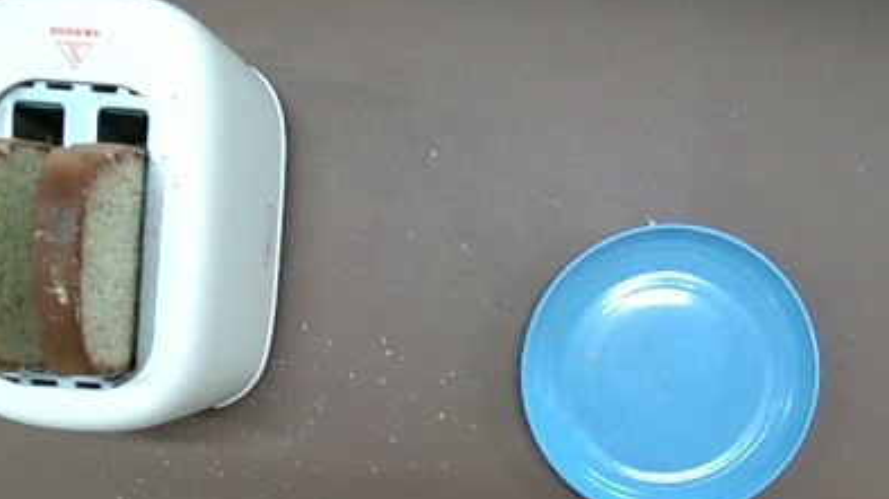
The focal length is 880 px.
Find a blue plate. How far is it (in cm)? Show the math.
Position in the image: (671, 355)
Edges: (522, 373), (817, 373)
Span in the image = 817 - 522 = 295 px
Real span: about 19.8 cm
Distance from the camera = focal length * real span / span in the image = 880 * 19.8 / 295 = 59.1 cm
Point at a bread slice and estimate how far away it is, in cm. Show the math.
Position in the image: (91, 193)
Edges: (82, 372), (93, 144)
Span in the image = sqrt((93 - 82)^2 + (372 - 144)^2) = 228 px
Real span: about 9.8 cm
Distance from the camera = focal length * real span / span in the image = 880 * 9.8 / 228 = 37.8 cm
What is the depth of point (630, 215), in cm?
59.6
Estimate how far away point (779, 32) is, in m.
0.593
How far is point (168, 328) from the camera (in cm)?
43.0
